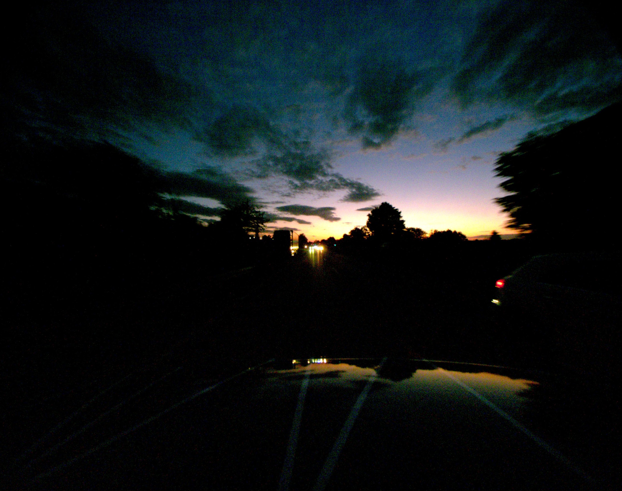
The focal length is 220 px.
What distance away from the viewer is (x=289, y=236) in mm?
29870

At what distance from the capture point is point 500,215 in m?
22.2

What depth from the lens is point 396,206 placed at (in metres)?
61.7

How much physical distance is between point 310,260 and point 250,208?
23.3m

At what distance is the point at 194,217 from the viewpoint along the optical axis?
1070 inches

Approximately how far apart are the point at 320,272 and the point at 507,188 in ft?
68.5

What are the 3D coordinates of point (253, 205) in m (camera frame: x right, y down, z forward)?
(-11.41, -8.09, 42.03)

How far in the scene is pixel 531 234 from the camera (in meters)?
20.8

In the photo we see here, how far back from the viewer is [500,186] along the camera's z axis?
20578 mm

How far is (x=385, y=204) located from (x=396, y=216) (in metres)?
4.68

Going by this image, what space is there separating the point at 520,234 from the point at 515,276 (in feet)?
85.2

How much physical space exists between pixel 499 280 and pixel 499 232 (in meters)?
41.0

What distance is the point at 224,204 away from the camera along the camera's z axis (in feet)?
129

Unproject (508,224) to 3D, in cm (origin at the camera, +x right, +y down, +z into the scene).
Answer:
(1924, -232, 2141)

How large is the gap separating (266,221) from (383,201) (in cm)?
3494

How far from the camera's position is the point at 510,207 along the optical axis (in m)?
21.2

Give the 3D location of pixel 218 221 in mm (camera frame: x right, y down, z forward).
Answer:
(-16713, -4655, 39156)

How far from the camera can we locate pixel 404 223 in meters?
63.3
